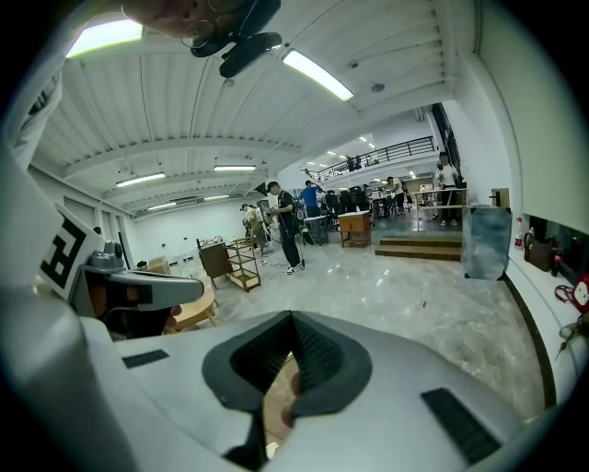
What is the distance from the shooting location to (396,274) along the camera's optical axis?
152.1 cm

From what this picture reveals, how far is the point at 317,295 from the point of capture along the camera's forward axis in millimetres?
1533

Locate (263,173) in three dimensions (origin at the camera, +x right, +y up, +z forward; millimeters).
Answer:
(-1038, 2303, 4434)

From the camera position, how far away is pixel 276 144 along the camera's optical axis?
2.978m

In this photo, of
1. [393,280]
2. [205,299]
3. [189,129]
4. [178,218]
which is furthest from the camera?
[178,218]

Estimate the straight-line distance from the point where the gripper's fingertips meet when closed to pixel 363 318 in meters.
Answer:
1.264

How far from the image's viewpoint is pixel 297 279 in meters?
2.028

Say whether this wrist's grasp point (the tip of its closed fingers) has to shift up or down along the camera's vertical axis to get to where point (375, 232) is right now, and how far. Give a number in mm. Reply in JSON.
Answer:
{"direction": "up", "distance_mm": 234}

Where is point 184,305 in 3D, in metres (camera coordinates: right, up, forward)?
(-0.882, -0.520, 0.892)

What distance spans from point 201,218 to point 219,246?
335.6cm

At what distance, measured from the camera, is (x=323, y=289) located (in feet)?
5.383

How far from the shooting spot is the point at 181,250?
14.541 ft

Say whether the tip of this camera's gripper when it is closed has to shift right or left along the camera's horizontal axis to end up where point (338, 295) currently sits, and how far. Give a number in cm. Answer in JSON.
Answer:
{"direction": "right", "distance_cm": 49.8}

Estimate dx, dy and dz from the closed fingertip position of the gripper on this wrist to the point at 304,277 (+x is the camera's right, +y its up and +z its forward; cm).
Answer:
(15.9, -50.0, 193.7)

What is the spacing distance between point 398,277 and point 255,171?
4733mm

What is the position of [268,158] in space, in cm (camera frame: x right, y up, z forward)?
(-75.4, 243.1, 369.0)

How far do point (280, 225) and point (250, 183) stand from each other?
3.414 metres

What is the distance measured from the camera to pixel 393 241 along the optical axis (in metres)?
2.215

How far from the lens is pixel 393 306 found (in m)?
1.045

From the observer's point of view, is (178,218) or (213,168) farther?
(178,218)

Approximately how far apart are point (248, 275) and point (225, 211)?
3.629m

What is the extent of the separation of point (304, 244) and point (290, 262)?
70.43 inches

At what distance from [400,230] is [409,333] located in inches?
95.88

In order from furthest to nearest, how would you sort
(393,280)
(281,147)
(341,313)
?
(281,147), (393,280), (341,313)

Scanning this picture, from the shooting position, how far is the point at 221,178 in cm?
419.4

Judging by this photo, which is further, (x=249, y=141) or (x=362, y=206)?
(x=362, y=206)

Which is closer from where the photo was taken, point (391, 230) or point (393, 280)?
point (393, 280)
